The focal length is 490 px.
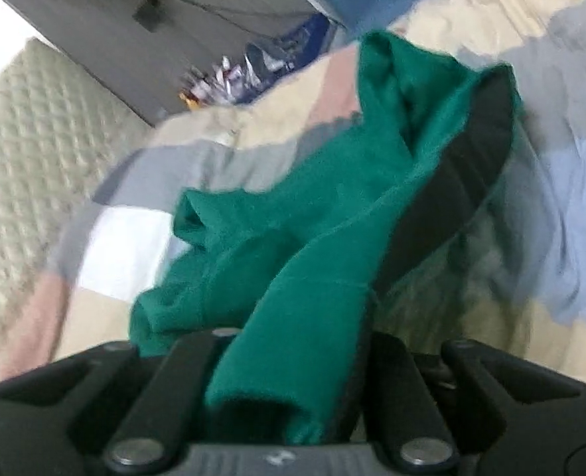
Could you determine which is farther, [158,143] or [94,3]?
[94,3]

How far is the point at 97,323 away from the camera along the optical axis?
0.832 metres

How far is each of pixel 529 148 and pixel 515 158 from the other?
0.053ft

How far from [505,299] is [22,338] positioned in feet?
2.815

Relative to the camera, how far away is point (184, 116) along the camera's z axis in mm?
1107

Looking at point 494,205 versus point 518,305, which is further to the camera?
point 494,205

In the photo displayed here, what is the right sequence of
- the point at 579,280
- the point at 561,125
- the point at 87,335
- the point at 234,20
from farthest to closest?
the point at 234,20, the point at 87,335, the point at 561,125, the point at 579,280

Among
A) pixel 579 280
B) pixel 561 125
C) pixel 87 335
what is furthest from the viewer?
pixel 87 335

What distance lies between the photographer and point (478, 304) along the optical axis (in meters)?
0.364

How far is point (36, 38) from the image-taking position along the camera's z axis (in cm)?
121.9

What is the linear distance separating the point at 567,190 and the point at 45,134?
1.236 metres

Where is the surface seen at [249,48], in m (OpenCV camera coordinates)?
(-0.138, -0.608, 1.507)

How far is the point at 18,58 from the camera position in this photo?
1.161 meters

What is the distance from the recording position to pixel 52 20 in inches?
51.35

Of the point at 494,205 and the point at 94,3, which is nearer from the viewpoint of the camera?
the point at 494,205

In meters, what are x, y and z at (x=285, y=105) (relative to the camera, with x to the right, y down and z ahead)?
(-0.013, -0.247, 0.898)

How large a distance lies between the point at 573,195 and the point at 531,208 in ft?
0.121

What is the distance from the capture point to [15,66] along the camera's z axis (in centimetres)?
115.4

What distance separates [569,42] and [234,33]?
1.377 metres

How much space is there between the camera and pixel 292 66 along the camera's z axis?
1.361 metres

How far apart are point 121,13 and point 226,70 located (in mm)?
425

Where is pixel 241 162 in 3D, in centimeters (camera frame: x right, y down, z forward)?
(-9.1, -13.3, 86.9)

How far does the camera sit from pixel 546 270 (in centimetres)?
33.3
